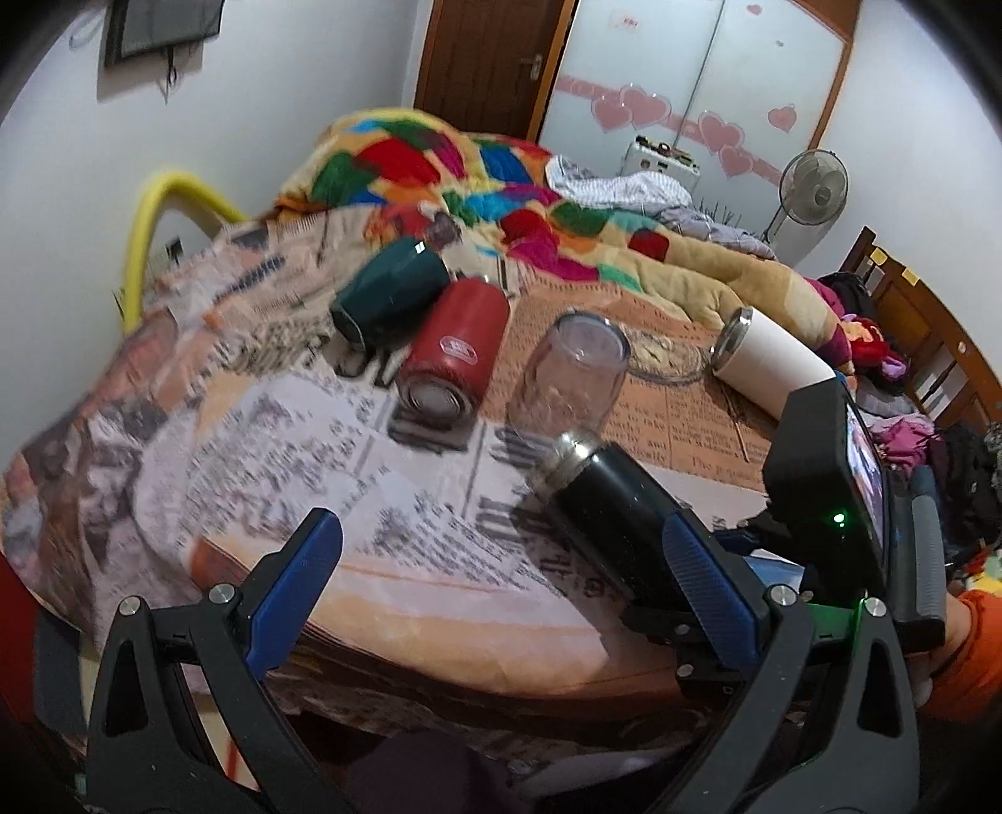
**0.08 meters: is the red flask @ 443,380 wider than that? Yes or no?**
no

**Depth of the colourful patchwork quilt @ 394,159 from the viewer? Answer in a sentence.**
The colourful patchwork quilt @ 394,159 has a depth from the camera of 0.604 meters.

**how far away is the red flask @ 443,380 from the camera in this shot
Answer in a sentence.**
The depth of the red flask @ 443,380 is 0.231 meters.

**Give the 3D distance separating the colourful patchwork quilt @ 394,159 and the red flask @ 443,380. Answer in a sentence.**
The vector from the colourful patchwork quilt @ 394,159 to the red flask @ 443,380 has a length of 0.606 meters.

